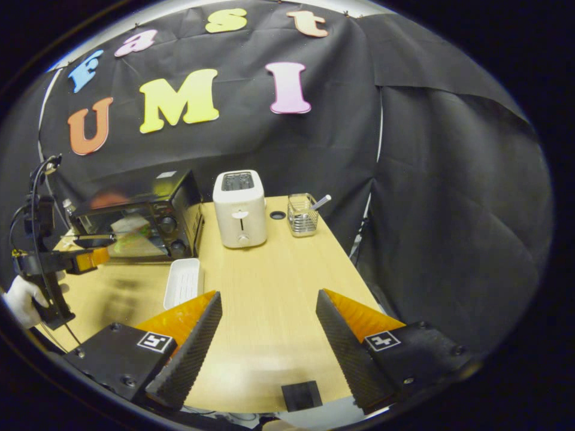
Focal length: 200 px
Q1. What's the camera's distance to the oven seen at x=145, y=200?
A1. Roughly 310 millimeters

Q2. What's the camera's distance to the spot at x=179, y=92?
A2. Roughly 514 millimeters

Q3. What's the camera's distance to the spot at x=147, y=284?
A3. Roughly 334 millimeters

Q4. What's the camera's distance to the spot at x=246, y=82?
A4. Roughly 558 millimeters

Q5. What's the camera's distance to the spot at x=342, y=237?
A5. Roughly 999 millimeters

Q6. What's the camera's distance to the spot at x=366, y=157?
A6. Roughly 789 millimeters

